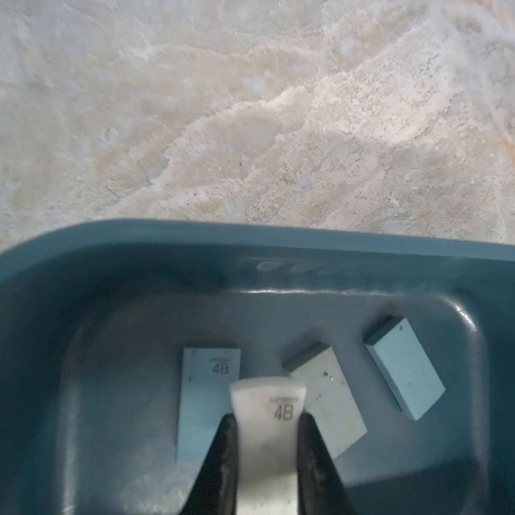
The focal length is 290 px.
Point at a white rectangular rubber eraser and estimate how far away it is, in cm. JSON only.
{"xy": [265, 396], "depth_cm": 9.0}
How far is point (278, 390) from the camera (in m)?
0.091
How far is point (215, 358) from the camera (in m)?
0.124
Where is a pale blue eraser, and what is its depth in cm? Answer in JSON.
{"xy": [207, 392], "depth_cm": 12.2}
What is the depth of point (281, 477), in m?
0.088
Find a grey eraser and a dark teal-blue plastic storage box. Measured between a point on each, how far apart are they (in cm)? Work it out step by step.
Grey eraser: pixel (332, 405), depth ≈ 13.7 cm
Dark teal-blue plastic storage box: pixel (263, 236), depth ≈ 7.7 cm
Difference across the image ≈ 7.7 cm
Depth difference = 13.7 - 7.7 = 6.0 cm
Distance = sqrt(difference across the image^2 + depth difference^2) = sqrt(7.7^2 + 6.0^2) = 9.8 cm
